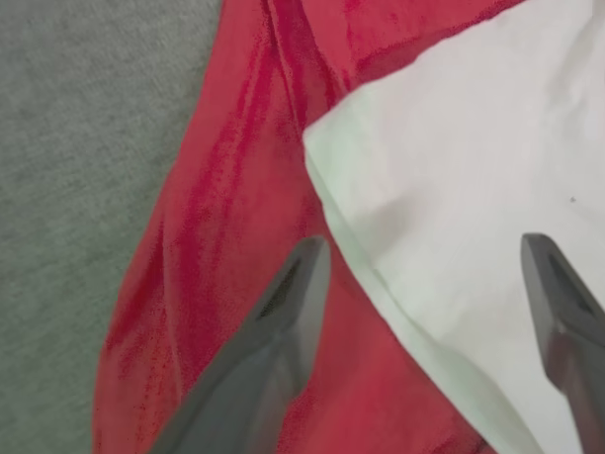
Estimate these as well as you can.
> The spot at (378, 50) — depth?
168 millimetres
> The spot at (147, 251) from the spot at (526, 199), distance?
127 millimetres
> Give me the range from the camera to the spot at (76, 442).
168 millimetres
> Find the depth of the spot at (267, 106).
175 millimetres
> Let me know the depth of the spot at (120, 351).
167 millimetres
> i need the depth for the spot at (526, 199)
166 millimetres
> distance camera the spot at (147, 251)
166 millimetres
